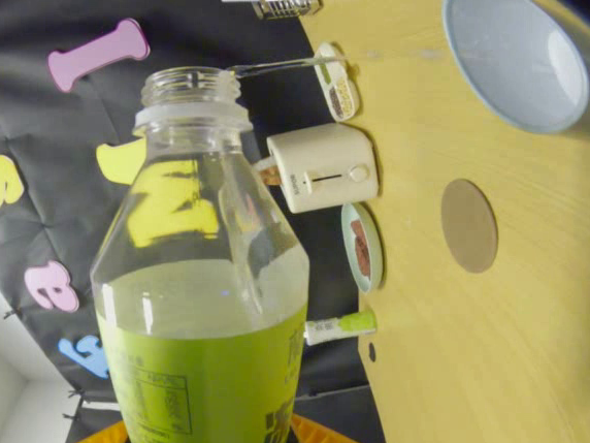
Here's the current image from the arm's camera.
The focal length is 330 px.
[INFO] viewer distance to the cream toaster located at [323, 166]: 585 millimeters.
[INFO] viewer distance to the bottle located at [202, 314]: 65 millimeters.
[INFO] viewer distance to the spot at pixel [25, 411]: 1052 millimeters.
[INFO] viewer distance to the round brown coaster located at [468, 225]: 353 millimeters.
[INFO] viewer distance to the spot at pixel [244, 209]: 80 millimeters.
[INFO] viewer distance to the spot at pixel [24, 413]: 1042 millimeters.
